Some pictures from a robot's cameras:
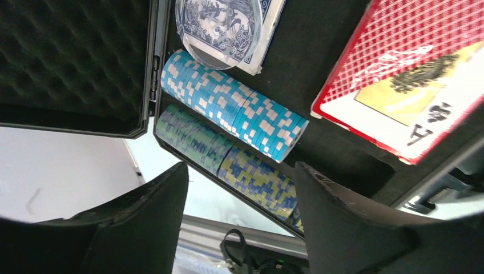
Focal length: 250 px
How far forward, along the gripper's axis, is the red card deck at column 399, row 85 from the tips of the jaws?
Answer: around 0.7 inches
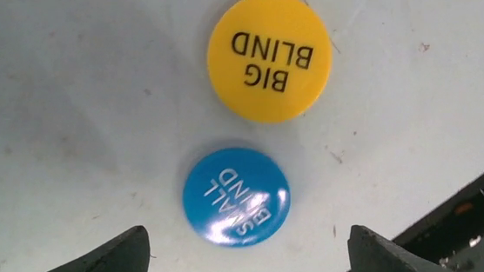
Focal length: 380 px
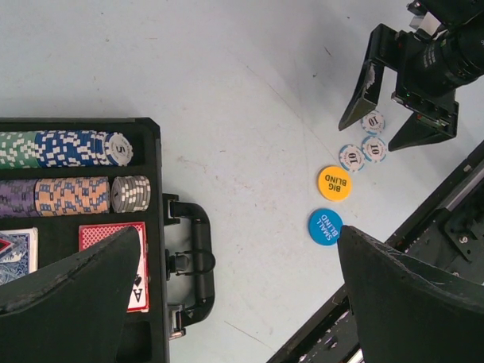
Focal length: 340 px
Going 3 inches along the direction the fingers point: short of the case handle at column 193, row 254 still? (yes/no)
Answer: yes
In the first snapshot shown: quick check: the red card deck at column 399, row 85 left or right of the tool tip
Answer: right
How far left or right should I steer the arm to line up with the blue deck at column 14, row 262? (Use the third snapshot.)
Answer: left 8.7 inches
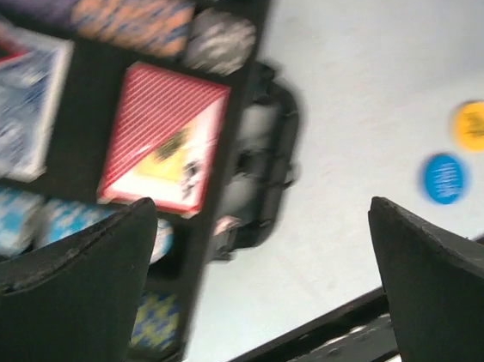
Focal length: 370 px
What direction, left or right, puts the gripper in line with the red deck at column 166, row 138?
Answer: left
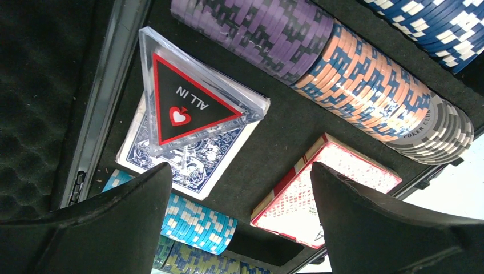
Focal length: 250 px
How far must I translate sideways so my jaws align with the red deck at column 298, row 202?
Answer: right 1.6 inches
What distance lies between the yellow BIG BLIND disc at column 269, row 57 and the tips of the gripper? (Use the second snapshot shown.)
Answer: around 2.8 inches
